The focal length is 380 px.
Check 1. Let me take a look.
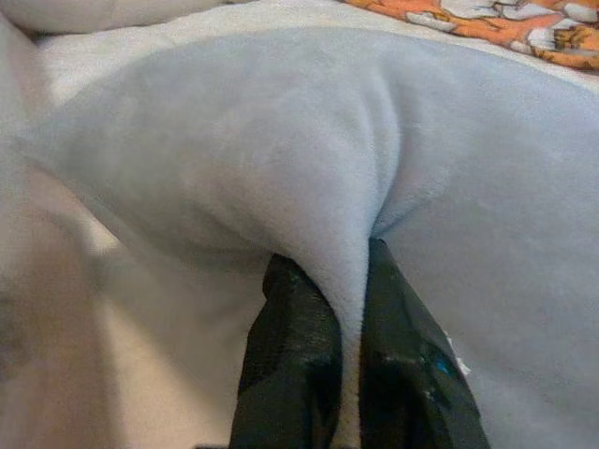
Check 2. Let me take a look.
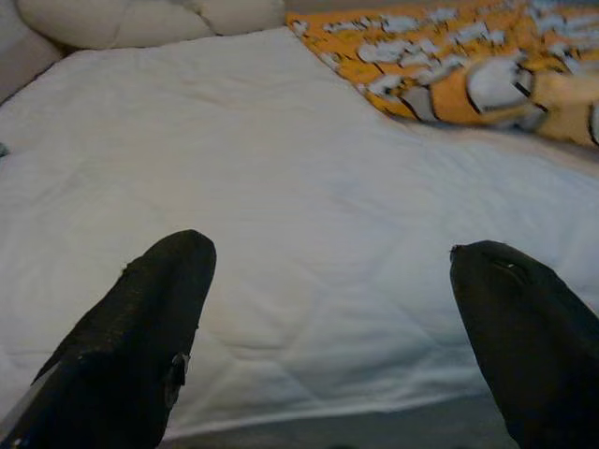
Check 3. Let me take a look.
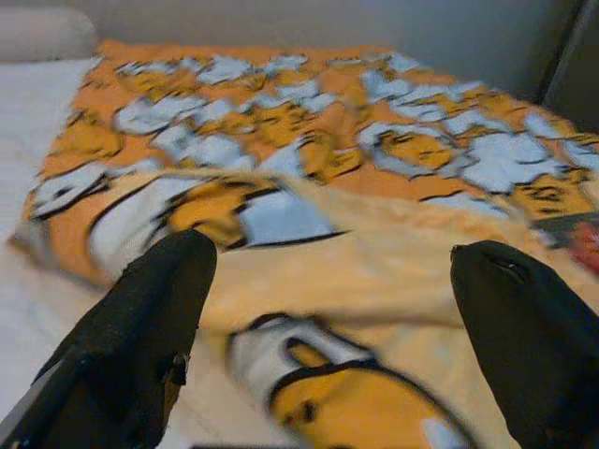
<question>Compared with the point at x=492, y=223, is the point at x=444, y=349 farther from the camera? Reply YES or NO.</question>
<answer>NO</answer>
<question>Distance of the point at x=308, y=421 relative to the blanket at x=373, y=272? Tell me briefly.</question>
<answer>About 3.6 in apart.</answer>
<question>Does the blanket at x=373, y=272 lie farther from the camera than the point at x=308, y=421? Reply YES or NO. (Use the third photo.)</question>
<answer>YES</answer>
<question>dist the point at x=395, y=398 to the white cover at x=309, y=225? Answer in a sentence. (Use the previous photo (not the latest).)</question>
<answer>The distance is about 7.4 in.</answer>
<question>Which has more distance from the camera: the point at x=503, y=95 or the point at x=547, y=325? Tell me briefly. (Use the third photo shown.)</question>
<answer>Looks like the point at x=503, y=95.</answer>
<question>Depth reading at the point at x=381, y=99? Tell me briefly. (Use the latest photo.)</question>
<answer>Roughly 30.0 in from the viewpoint.</answer>
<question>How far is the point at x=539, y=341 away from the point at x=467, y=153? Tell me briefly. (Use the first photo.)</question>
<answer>2.1 in</answer>
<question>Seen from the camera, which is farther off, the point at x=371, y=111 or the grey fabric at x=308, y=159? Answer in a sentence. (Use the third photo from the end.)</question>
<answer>I'd go with the point at x=371, y=111.</answer>
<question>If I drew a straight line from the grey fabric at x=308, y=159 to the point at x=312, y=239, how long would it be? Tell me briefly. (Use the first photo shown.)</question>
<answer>~0.7 in</answer>
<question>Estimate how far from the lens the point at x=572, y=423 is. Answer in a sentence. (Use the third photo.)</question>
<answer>Its depth is about 2.4 in.</answer>
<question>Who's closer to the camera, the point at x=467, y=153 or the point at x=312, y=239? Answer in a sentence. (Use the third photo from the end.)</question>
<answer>That's the point at x=312, y=239.</answer>
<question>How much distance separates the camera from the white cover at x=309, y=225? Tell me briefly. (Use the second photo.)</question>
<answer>16.7 in from the camera.</answer>
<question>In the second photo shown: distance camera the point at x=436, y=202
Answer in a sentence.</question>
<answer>I'd estimate 17.4 in.</answer>
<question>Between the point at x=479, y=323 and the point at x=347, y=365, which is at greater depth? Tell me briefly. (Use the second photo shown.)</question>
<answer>The point at x=347, y=365.</answer>
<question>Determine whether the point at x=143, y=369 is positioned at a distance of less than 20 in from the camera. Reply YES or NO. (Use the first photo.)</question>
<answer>YES</answer>
